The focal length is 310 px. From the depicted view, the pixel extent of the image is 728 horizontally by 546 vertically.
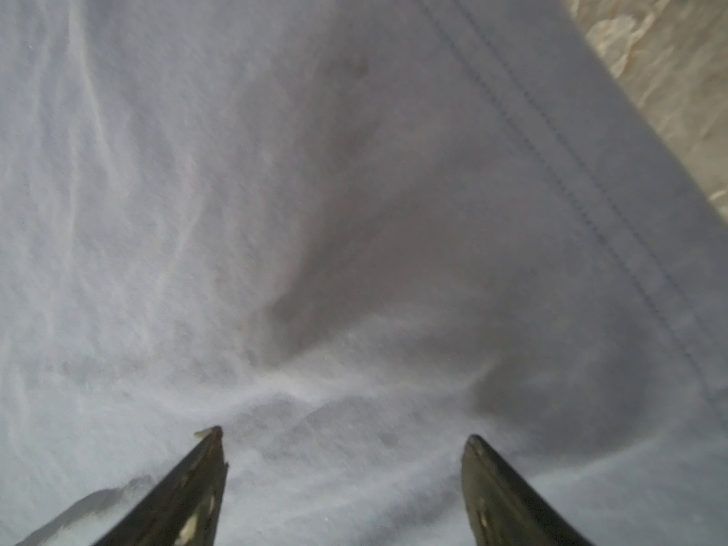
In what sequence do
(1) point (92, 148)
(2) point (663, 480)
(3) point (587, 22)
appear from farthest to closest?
(1) point (92, 148) > (2) point (663, 480) > (3) point (587, 22)

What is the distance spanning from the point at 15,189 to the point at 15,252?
0.031m

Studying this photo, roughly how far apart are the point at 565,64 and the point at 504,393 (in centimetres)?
9.3

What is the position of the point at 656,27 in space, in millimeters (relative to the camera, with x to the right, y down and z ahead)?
(70, -55, 79)

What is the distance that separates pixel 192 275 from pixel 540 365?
133 mm

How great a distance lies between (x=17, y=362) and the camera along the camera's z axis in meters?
0.166

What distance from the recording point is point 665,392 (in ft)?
0.314

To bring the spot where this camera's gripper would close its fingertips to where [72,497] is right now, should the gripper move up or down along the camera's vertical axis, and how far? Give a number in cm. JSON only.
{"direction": "down", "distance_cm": 8.1}

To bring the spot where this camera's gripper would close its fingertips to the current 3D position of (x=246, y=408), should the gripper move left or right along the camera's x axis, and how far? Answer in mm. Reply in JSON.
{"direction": "left", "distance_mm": 46}

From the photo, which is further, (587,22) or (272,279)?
(272,279)

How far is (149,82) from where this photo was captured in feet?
0.360

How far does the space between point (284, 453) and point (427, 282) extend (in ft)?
0.320

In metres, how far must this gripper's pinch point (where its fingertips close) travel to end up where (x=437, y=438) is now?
0.042

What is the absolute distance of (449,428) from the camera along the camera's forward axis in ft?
0.377

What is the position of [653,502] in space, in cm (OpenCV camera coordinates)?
(9.2, 6.9, 10.3)

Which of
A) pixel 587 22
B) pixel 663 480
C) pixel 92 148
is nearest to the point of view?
pixel 587 22

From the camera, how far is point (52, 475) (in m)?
0.181

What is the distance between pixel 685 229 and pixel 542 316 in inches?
1.56

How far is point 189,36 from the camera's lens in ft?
0.337

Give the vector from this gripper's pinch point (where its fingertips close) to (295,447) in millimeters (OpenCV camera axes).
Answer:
(-24, 21, 39)

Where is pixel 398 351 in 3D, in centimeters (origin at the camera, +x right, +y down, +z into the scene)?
(1.2, 2.7, 11.3)

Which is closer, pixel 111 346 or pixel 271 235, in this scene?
pixel 271 235

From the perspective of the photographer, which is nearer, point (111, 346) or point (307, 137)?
point (307, 137)

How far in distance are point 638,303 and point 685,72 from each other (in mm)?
55

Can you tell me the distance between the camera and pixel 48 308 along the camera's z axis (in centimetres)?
14.8

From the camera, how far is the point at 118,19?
10.7cm

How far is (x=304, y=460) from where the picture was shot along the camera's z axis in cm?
13.3
